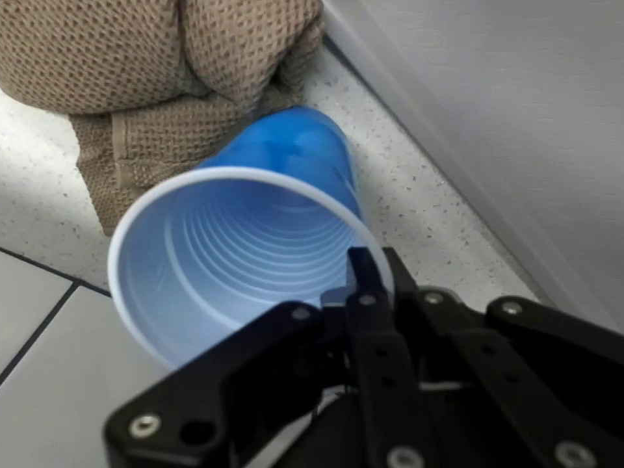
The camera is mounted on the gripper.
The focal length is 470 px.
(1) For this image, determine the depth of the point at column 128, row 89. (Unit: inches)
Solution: 9.1 in from the camera.
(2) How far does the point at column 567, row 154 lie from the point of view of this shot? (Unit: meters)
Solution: The depth is 0.268 m.
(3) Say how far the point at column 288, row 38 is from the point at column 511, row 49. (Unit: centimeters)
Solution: Just about 12.0 cm.
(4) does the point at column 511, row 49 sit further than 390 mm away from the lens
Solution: Nope.
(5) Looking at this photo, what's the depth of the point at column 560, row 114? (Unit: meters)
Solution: Close to 0.257 m.
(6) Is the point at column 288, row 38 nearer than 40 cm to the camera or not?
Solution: Yep.
